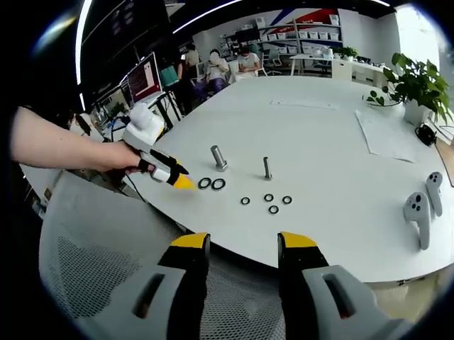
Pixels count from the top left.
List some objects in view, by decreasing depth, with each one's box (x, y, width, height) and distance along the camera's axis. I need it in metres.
white storage bin: [302, 46, 10, 9]; 3.509 m
metal bolt: [211, 145, 17, 26]; 0.373 m
metal bolt: [263, 157, 9, 24]; 0.320 m
black ring: [268, 205, 11, 10]; 0.271 m

